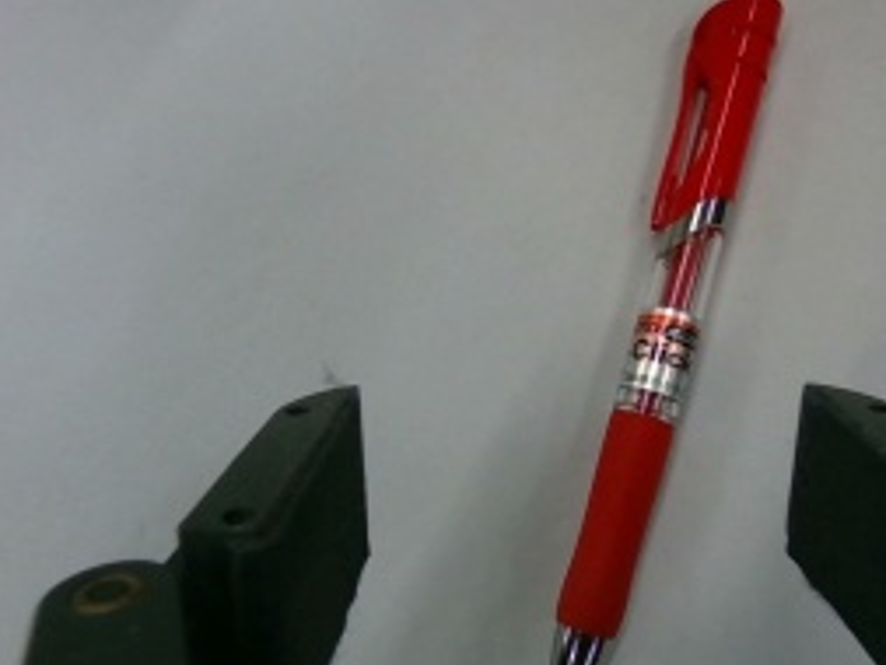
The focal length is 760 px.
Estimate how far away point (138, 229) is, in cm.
15.6
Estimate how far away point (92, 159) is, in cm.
16.0
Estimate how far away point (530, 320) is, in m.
0.148
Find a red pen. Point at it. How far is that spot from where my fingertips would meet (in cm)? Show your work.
Where the fingertips would meet: at (582, 436), depth ≈ 11.4 cm
Red pen: at (726, 64), depth ≈ 14.4 cm
Forward = object depth − fingertip depth = 14.4 − 11.4 = 3.0 cm
Right of the fingertips ≈ 3.0 cm
Down from the fingertips ≈ -6.8 cm
Total distance = √(forward² + right² + down²) = √(3.0² + 3.0² + (-6.8)²) = 8.0 cm
